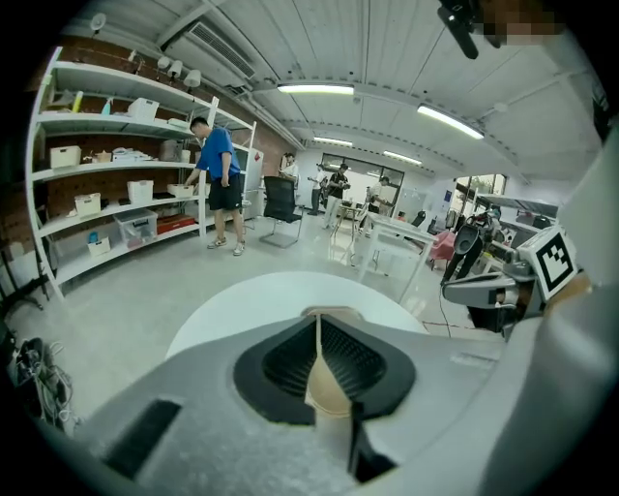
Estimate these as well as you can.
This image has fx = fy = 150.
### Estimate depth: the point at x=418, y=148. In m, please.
~3.04 m

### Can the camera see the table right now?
yes

